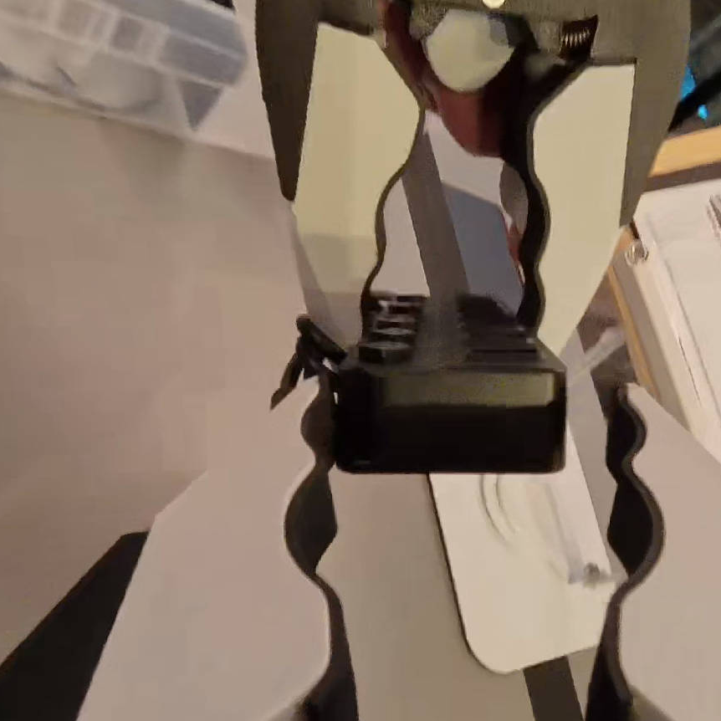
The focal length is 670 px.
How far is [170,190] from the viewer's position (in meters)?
0.441

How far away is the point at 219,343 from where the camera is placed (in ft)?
1.336

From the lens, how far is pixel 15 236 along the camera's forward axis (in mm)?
375

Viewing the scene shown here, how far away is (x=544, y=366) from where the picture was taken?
0.411 ft

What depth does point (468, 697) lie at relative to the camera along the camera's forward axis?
14.95 inches

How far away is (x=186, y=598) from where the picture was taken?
0.270ft

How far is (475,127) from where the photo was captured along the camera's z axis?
22.0 cm

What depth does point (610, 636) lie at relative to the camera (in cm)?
7.0
